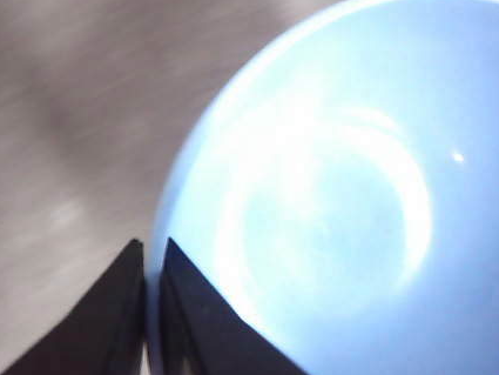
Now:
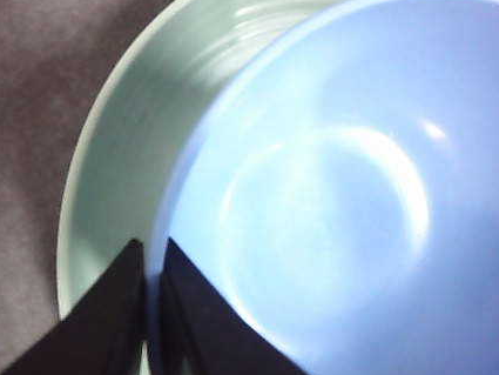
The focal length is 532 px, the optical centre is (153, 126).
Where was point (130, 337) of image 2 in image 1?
on the gripper
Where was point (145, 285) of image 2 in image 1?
on the gripper
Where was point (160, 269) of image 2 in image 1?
on the gripper
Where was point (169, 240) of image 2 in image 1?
on the gripper
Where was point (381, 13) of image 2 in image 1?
moved
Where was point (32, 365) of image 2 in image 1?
on the gripper
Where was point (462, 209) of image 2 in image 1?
out of view
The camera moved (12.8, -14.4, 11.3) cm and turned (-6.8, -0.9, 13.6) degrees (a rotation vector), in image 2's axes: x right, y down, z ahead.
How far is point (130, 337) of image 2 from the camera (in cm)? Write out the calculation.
Same point in image 1: it moves with the camera, so can't triangulate
Depth ≈ 9.2 cm
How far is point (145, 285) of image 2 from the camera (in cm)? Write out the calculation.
Same point in image 1: it moves with the camera, so can't triangulate
Depth ≈ 10.5 cm
